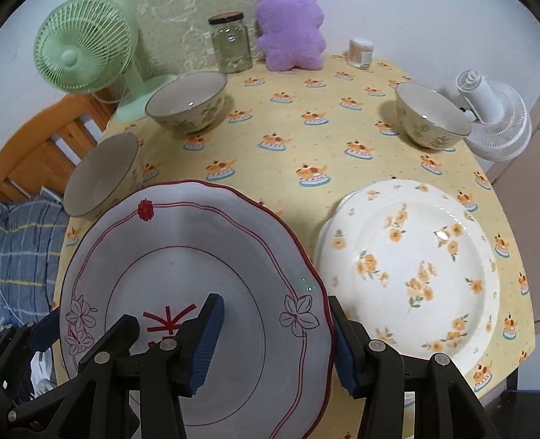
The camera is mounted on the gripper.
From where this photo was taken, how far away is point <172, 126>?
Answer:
Its depth is about 27.9cm.
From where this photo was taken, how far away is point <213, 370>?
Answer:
Its depth is about 10.8cm.
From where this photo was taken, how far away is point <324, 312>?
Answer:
Its depth is about 9.0cm.
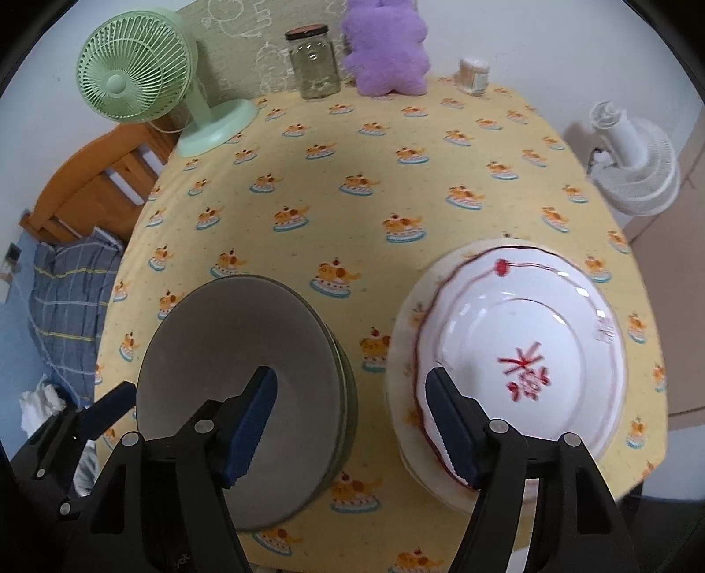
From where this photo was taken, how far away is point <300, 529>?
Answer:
Its depth is about 15.8cm.
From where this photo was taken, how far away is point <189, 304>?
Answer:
Its depth is about 13.5cm.
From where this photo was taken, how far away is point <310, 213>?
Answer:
Its depth is about 27.0cm.
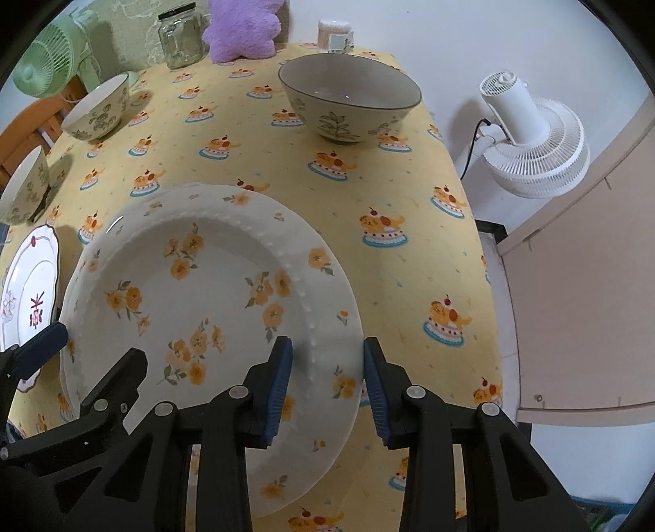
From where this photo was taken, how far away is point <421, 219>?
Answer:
Its depth is about 20.1cm.
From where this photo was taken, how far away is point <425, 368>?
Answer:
Its depth is about 16.1cm.
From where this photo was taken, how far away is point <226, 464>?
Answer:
Its depth is about 4.7cm.
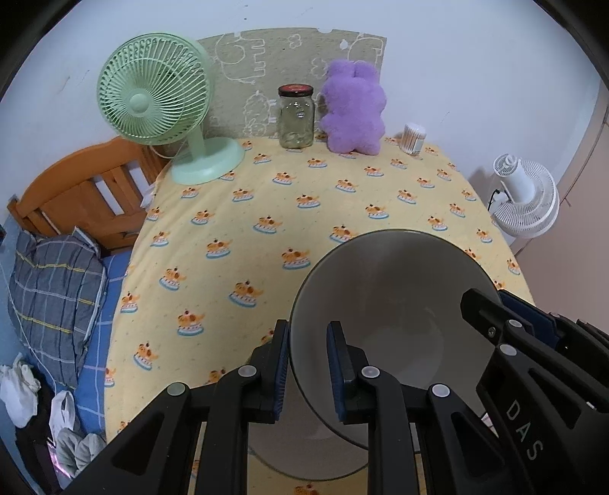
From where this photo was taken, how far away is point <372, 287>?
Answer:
Its depth is about 14.3cm.
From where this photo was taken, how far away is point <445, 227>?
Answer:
Its depth is about 36.2cm.
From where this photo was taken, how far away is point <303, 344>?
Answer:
Its depth is about 11.3cm.
